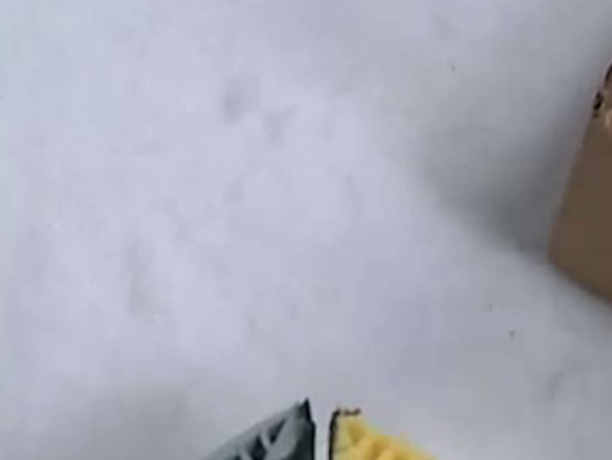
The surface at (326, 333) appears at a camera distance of 7.5 inches.
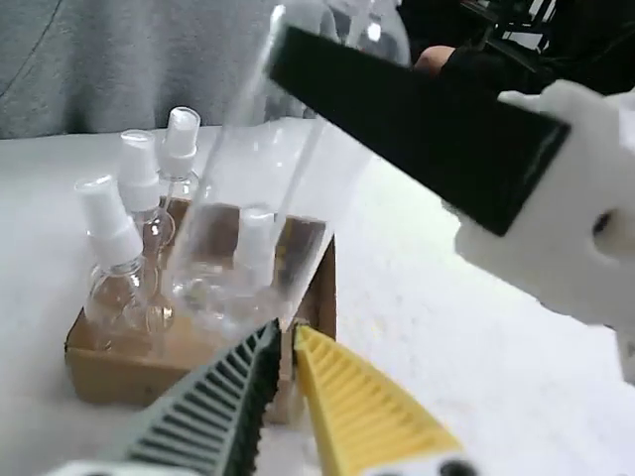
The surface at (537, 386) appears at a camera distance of 13.6 inches.
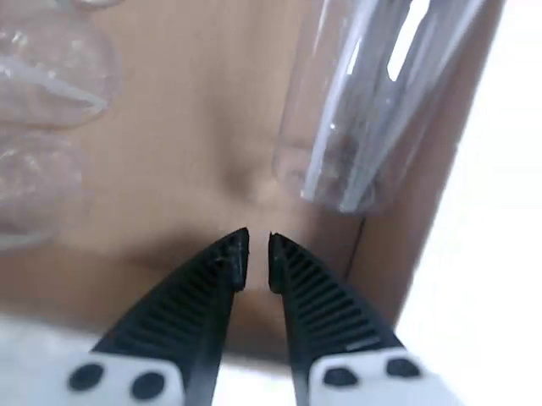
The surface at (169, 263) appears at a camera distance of 6.4 inches.
